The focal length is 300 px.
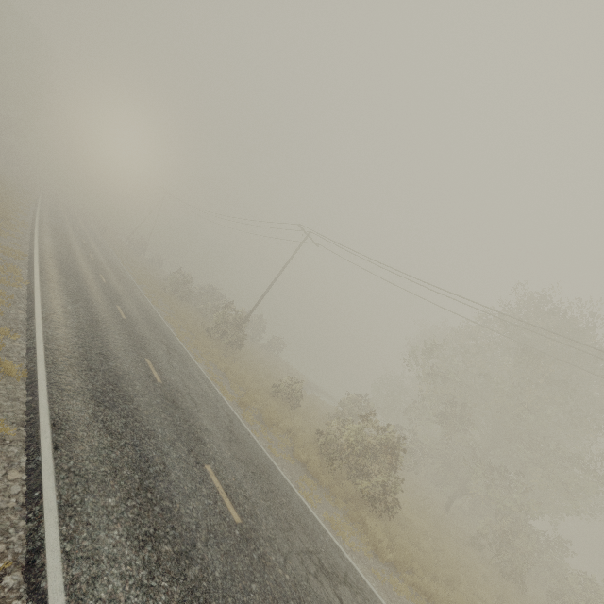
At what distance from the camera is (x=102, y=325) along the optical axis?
489 inches

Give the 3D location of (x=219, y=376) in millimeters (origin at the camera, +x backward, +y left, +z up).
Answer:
(-16641, 4550, -4082)

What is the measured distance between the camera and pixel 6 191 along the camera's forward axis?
2694cm

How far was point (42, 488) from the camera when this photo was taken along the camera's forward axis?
16.1 feet

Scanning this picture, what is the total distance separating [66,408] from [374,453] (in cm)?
1180

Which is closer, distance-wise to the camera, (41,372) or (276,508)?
(41,372)

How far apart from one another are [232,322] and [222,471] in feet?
58.7

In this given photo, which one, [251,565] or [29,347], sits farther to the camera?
[29,347]

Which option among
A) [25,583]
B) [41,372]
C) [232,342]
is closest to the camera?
[25,583]

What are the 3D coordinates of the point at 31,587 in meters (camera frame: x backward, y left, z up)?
(-3.79, 3.39, -3.58)

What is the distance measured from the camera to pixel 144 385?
994 cm

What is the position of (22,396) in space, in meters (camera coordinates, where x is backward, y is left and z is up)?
(-6.57, 6.09, -2.06)

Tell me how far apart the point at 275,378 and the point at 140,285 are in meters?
14.7

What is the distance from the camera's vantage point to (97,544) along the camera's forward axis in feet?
15.1

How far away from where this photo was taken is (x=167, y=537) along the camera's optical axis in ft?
17.7

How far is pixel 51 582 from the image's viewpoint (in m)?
3.88

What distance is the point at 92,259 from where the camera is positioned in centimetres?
2319

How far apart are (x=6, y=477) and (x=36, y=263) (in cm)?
1350

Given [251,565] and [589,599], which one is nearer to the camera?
[251,565]

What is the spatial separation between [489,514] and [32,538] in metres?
24.5

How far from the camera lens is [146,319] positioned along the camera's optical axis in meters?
17.3

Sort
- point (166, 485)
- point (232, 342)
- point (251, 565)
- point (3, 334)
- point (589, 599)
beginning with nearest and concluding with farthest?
point (251, 565), point (166, 485), point (3, 334), point (589, 599), point (232, 342)

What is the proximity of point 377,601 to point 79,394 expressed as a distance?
29.6 feet
